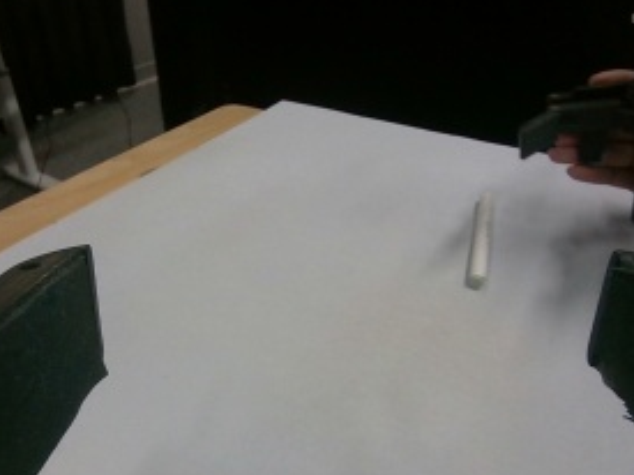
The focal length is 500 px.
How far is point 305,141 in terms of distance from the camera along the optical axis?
0.614m

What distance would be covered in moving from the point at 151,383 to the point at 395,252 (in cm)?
22.3

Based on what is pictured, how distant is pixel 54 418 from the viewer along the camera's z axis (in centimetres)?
7.3

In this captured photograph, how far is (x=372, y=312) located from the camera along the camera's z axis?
1.192ft

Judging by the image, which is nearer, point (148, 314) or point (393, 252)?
point (148, 314)

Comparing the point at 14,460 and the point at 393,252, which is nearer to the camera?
the point at 14,460

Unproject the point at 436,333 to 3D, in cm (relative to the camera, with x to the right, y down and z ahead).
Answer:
(8.2, 6.6, 34.8)

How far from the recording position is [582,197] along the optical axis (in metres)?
0.518

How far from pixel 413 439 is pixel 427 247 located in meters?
0.192

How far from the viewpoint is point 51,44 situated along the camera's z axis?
6.381ft

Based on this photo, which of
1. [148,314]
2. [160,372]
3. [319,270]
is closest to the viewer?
[160,372]

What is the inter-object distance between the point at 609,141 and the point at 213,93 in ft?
3.848

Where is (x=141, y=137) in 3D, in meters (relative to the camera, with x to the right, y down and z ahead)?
(-0.689, -0.393, 1.944)

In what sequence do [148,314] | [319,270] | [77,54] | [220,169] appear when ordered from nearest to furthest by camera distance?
[148,314] < [319,270] < [220,169] < [77,54]

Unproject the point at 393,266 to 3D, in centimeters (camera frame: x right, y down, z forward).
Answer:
(6.2, 2.4, 41.2)

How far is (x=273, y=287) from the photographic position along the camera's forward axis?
38.4 centimetres

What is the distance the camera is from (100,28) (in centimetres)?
210.0

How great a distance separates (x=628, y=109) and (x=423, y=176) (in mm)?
209

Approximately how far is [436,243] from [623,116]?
0.544 ft

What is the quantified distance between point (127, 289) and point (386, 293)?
7.71 inches

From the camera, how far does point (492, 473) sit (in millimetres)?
263

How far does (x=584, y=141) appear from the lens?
0.396 m
